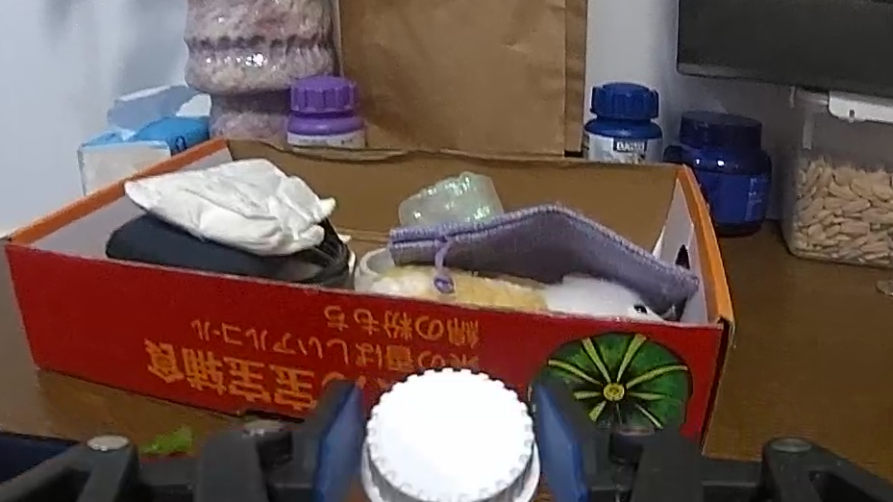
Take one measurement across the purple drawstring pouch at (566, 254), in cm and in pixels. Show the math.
Real span ~ 12.4 cm
Endpoints: (390, 237), (675, 265)
Span in the image = sqrt((675 - 390)**2 + (265 - 237)**2) = 286 px
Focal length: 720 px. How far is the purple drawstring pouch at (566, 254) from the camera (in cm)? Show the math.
Distance from the camera = focal length * real span / span in the image = 720 * 12.4 / 286 = 31.2 cm
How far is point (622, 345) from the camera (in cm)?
23.9
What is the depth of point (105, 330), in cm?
29.8
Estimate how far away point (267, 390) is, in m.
0.285
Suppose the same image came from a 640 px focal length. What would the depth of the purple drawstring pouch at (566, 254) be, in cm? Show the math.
Distance from the camera = focal length * real span / span in the image = 640 * 12.4 / 286 = 27.7 cm
